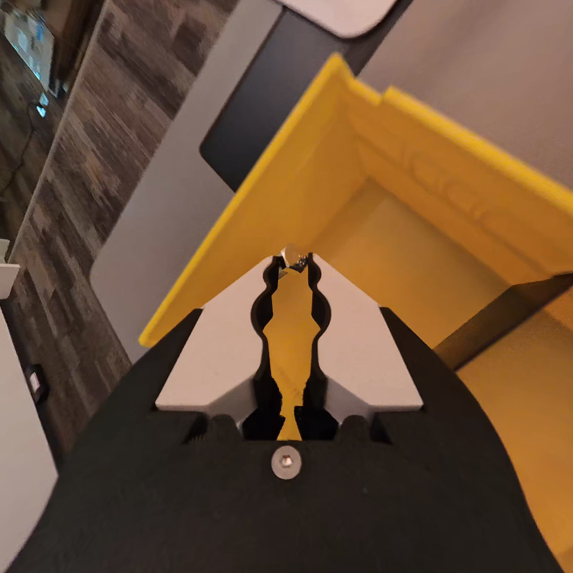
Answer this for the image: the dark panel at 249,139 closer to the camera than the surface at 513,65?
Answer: Nope
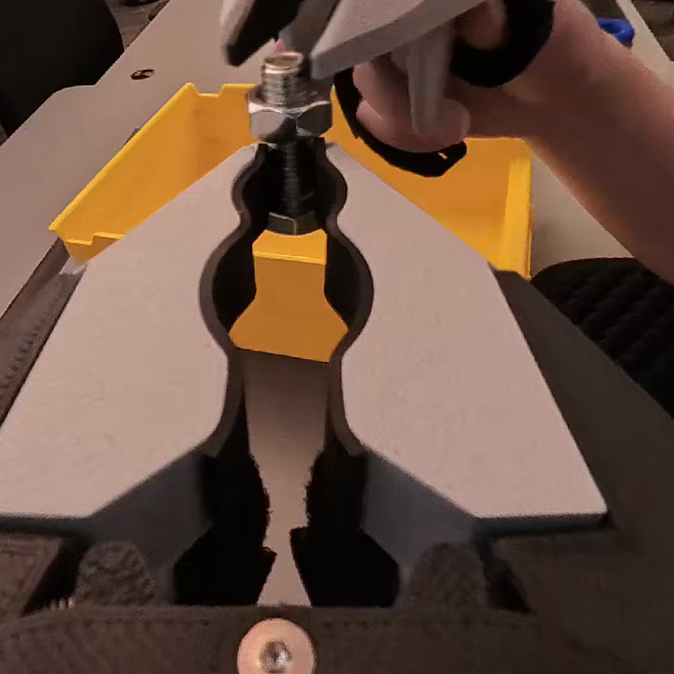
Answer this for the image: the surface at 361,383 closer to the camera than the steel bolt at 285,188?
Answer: Yep
